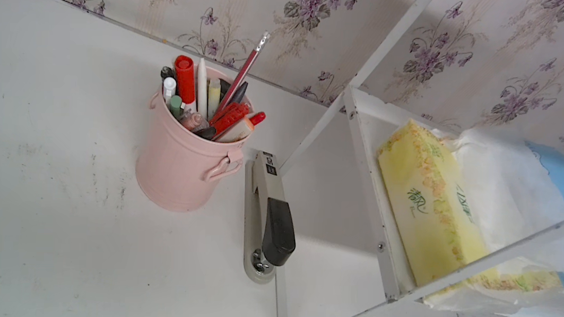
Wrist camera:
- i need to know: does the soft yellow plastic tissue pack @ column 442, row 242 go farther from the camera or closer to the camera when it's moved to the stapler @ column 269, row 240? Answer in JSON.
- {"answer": "farther"}
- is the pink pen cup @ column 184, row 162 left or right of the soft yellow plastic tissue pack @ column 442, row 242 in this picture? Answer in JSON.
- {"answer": "left"}
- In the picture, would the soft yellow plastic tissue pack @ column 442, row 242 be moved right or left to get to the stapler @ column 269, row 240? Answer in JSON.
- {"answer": "left"}
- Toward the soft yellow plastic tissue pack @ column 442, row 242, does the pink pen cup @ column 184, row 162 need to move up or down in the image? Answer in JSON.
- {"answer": "down"}
